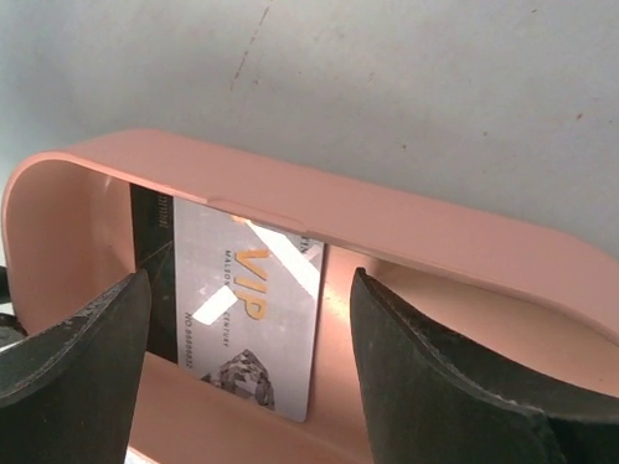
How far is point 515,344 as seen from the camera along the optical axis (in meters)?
0.15

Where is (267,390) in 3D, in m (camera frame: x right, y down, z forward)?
(-0.015, 0.056, 0.189)

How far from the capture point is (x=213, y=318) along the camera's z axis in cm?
18.7

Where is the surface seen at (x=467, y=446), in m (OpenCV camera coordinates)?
(0.020, 0.028, 0.073)

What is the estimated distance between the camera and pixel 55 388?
75 mm

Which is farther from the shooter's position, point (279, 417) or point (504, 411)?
point (279, 417)

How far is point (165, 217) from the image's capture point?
0.593 ft

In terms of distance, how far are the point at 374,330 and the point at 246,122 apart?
0.246ft

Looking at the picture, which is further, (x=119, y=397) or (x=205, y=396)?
(x=205, y=396)

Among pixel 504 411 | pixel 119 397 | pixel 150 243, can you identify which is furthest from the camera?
pixel 150 243

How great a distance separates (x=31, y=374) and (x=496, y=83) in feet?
0.38

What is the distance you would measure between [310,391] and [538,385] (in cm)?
11.3

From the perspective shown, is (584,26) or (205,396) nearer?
(584,26)

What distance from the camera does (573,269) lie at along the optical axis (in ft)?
0.38

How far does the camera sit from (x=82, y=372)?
8.8 centimetres

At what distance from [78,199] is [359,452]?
5.10 inches

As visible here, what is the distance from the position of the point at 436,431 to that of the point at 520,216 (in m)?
0.07

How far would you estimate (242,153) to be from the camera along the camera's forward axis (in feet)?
0.53

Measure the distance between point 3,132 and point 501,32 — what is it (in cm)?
19.4

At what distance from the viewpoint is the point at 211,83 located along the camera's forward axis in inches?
6.35

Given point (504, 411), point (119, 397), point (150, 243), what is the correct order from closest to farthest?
point (504, 411), point (119, 397), point (150, 243)

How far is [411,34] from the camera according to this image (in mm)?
133

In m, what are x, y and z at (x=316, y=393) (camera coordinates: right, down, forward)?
(0.002, 0.054, 0.182)
